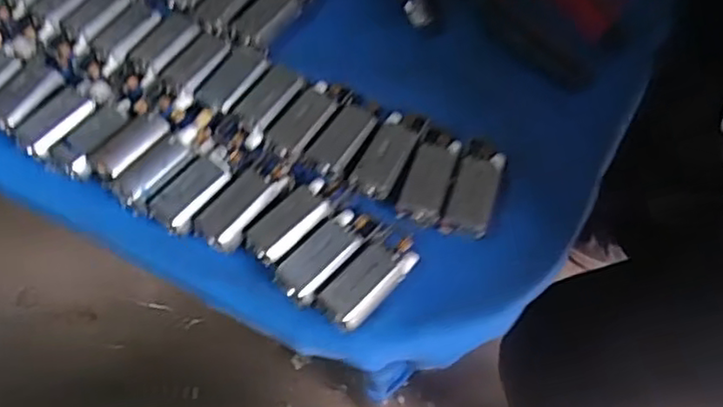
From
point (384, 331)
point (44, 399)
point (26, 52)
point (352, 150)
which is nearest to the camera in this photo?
point (384, 331)

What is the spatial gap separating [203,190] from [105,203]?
4.5 centimetres

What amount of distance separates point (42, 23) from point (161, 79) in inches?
2.69

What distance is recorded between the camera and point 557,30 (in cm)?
32.7

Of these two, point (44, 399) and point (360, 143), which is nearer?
point (360, 143)

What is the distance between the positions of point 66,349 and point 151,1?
2.198 ft

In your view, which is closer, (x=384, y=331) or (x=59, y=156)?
(x=384, y=331)

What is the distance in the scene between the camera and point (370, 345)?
0.869ft

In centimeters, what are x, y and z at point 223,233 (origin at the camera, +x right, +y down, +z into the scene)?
(-5.7, 1.2, 27.7)

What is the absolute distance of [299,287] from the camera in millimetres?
266

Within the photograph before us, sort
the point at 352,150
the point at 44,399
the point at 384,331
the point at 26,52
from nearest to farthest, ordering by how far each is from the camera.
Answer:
the point at 384,331
the point at 352,150
the point at 26,52
the point at 44,399

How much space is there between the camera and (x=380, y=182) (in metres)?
0.285

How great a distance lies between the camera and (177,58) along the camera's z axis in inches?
12.57

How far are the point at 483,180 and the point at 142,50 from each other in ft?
0.567

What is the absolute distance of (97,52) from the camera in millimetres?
322

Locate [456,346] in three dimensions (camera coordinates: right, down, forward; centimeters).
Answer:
(3.9, 5.9, 27.1)

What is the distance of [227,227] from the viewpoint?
276 mm

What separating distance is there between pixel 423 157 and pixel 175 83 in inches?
4.75

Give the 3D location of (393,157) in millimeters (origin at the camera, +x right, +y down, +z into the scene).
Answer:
(14, -20, 291)

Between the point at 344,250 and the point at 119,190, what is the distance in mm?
99

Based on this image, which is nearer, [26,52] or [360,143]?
[360,143]

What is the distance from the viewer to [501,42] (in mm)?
326

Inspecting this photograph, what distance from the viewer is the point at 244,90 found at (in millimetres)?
310
